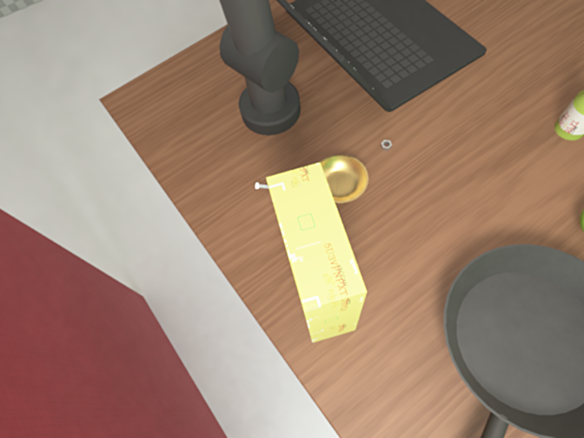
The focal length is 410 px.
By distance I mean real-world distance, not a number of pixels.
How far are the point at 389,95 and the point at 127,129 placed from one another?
0.486 metres

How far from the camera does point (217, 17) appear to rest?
2124 millimetres

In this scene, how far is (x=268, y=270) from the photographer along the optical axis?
2.063 feet

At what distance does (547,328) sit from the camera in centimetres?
55.7

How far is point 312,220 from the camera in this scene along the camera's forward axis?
429 mm

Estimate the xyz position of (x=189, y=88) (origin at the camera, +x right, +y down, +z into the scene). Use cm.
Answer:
(-20.0, -25.3, 80.0)

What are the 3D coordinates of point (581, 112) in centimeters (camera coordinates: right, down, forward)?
(44.1, -16.2, 62.8)

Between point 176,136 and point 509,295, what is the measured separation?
60.3cm

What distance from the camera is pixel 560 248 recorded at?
60.5 centimetres

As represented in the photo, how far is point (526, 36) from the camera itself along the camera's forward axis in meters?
0.782

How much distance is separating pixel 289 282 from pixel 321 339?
95mm

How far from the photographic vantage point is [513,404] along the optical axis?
522mm

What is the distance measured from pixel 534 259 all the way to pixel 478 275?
8.0 centimetres

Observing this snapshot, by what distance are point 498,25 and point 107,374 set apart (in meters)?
1.022

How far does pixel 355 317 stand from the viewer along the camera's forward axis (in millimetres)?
498

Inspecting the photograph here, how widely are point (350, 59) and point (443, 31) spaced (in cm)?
18.9

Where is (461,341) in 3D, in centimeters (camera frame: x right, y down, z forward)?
(23.0, 16.7, 55.8)

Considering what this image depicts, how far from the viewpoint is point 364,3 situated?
2.751ft
